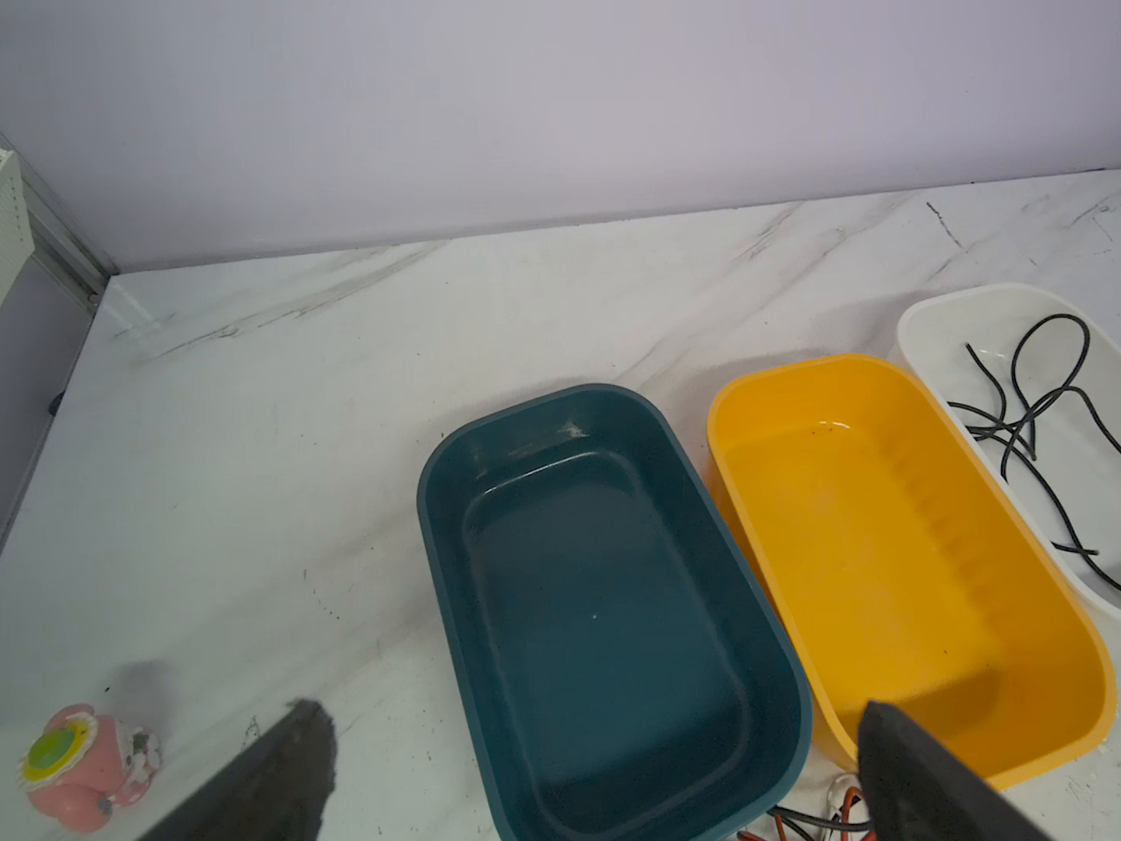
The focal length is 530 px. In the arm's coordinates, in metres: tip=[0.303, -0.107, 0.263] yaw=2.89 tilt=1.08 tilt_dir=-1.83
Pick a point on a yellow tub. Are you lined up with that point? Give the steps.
Yellow tub: pixel (928, 609)
Going straight down, the gripper lands at: (590, 805)
Error right in the image: about 0.225 m
Error up in the image: about 0.099 m
Image right, in the arm's axes = (cos(yaw), sin(yaw)) = (cos(2.89), sin(2.89)) = (-0.969, 0.249)
Image up, in the arm's axes = (-sin(yaw), cos(yaw)) = (-0.249, -0.969)
Move = error right * image right + error up * image up = 0.225 * (-0.969, 0.249) + 0.099 * (-0.249, -0.969) = (-0.243, -0.040) m
Goal = tip + move = (0.303, -0.107) + (-0.243, -0.040) = (0.060, -0.147) m
Distance to move = sqrt((-0.243)^2 + (-0.040)^2) = 0.246 m
Lined up (within 0.02 m)? 0.246 >= 0.02, so no
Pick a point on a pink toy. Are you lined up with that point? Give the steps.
Pink toy: pixel (87, 768)
Going straight down, the gripper lands at: (590, 805)
Error right in the image: about -0.242 m
Error up in the image: about 0.013 m
Image right, in the arm's axes = (cos(yaw), sin(yaw)) = (cos(2.89), sin(2.89)) = (-0.969, 0.249)
Image up, in the arm's axes = (-sin(yaw), cos(yaw)) = (-0.249, -0.969)
Move = error right * image right + error up * image up = -0.242 * (-0.969, 0.249) + 0.013 * (-0.249, -0.969) = (0.231, -0.073) m
Goal = tip + move = (0.303, -0.107) + (0.231, -0.073) = (0.534, -0.180) m
Distance to move = sqrt(0.231^2 + (-0.073)^2) = 0.242 m
Lined up (within 0.02 m)? 0.242 >= 0.02, so no
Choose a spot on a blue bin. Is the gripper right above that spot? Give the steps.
Blue bin: pixel (632, 681)
Going straight down, the gripper lands at: (590, 805)
Error right in the image: about 0.025 m
Error up in the image: about 0.058 m
Image right, in the arm's axes = (cos(yaw), sin(yaw)) = (cos(2.89), sin(2.89)) = (-0.969, 0.249)
Image up, in the arm's axes = (-sin(yaw), cos(yaw)) = (-0.249, -0.969)
Move = error right * image right + error up * image up = 0.025 * (-0.969, 0.249) + 0.058 * (-0.249, -0.969) = (-0.039, -0.050) m
Goal = tip + move = (0.303, -0.107) + (-0.039, -0.050) = (0.264, -0.157) m
Distance to move = sqrt((-0.039)^2 + (-0.050)^2) = 0.063 m
Lined up (within 0.02 m)? 0.063 >= 0.02, so no
